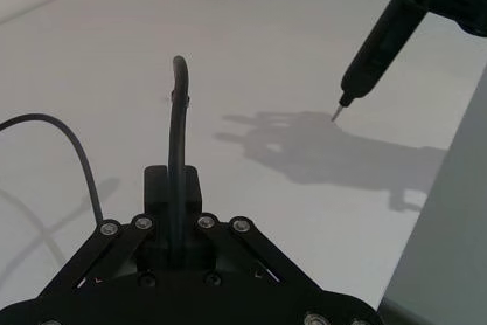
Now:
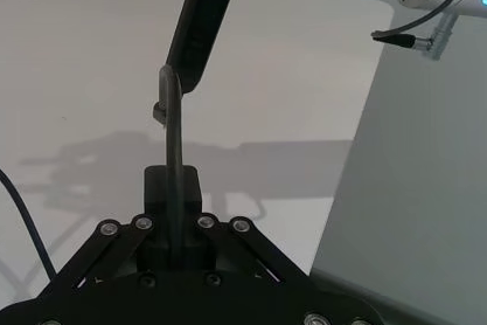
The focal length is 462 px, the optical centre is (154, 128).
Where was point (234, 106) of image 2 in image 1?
[327, 106]
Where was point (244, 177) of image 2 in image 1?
[336, 170]
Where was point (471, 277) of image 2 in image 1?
out of view
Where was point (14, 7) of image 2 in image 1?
out of view
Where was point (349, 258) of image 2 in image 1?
[415, 282]
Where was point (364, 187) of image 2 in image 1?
[442, 210]
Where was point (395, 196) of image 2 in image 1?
[475, 224]
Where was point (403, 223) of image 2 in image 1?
[480, 253]
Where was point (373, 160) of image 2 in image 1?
[454, 183]
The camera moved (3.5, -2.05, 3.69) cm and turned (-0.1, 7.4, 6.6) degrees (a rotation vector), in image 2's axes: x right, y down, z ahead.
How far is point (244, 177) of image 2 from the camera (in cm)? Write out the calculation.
Match in image 1: (336, 170)
Lens distortion: small
With the camera's turn undone = (336, 170) rotated by (0.1, -7.4, -6.6) degrees = (274, 150)
Disparity in x = 274 - 244 = 30 px
Pixels from centre = 274 - 154 = 120 px
Depth = (focal length * move right - pixels from centre * move ahead) / disparity = (462 * 3.5 - 120 * 3.69) / 30 = (1617 - 442.8) / 30 = 1174.2 / 30 = 39.1 cm
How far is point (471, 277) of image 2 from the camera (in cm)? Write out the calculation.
Match in image 1: out of view, so can't triangulate
Depth by eye ~ 95.4 cm
